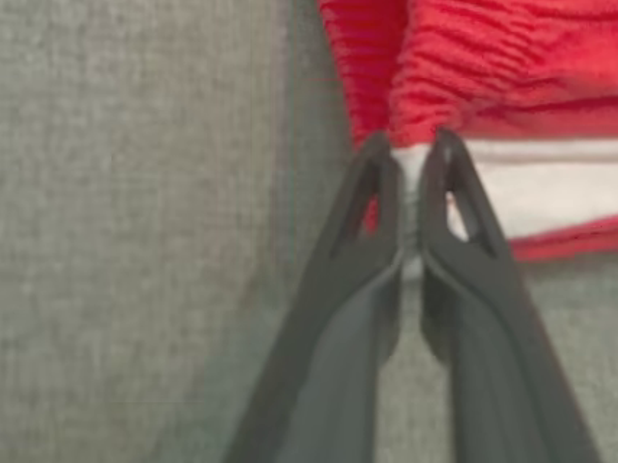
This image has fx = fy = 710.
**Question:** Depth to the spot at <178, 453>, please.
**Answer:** I'd say 4.8 inches.

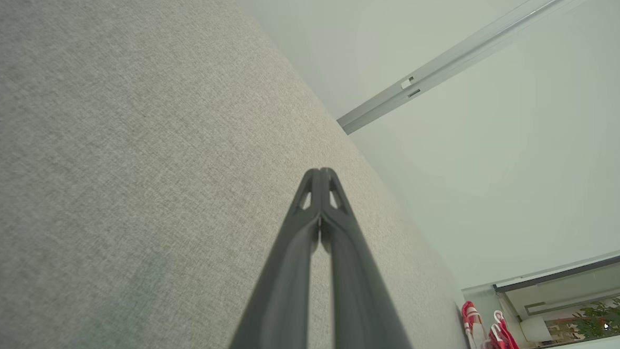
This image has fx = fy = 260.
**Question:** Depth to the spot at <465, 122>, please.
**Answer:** I'd say 29.2 inches.

